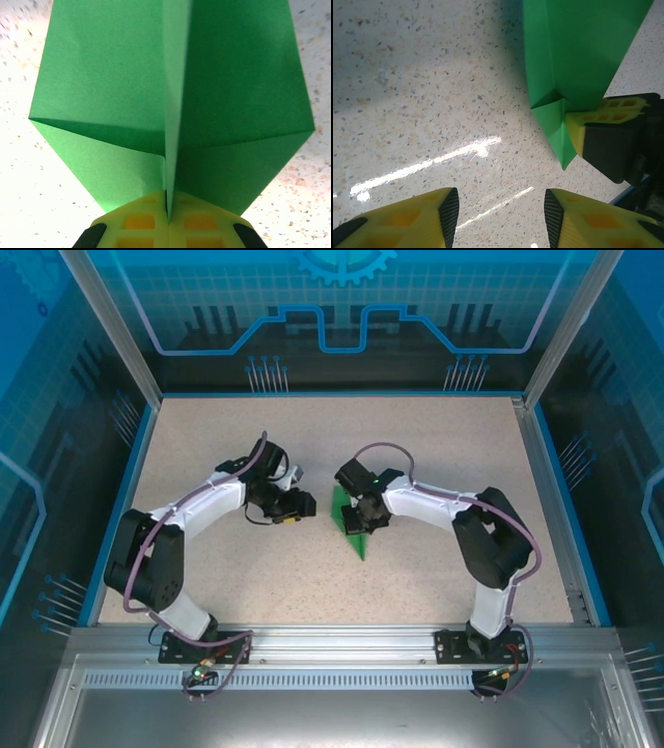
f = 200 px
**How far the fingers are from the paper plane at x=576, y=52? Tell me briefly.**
Around 12.2 cm, I'd say.

